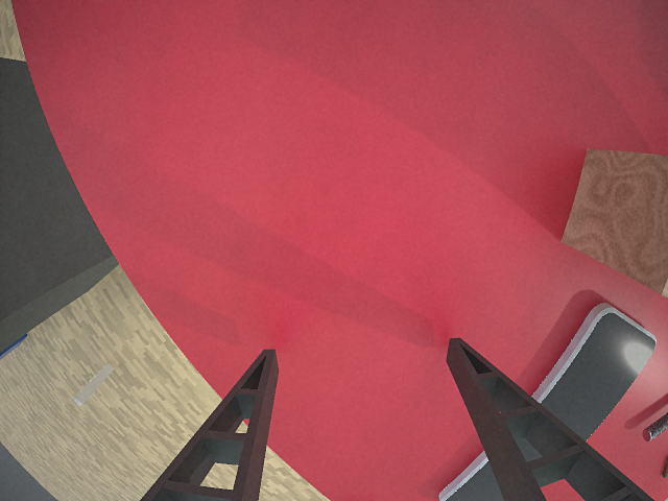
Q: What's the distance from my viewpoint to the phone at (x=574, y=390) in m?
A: 0.126 meters
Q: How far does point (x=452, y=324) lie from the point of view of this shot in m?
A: 0.124 meters
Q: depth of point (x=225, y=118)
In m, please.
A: 0.103 meters
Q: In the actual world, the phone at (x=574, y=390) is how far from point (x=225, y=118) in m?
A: 0.197 meters
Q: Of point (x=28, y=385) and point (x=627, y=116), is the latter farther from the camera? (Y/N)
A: N
